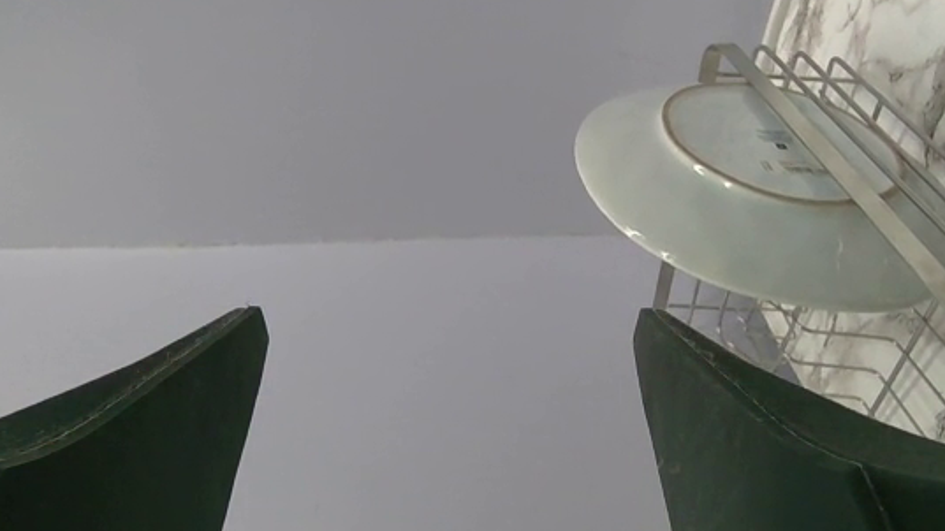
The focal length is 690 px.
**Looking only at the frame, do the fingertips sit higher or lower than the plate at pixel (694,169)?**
lower

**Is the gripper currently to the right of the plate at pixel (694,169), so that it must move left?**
no

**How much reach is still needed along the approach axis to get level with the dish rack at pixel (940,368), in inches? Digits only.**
4.9

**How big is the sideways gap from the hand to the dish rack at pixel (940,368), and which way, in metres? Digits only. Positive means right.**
0.292

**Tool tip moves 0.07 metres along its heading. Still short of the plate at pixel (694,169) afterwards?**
yes

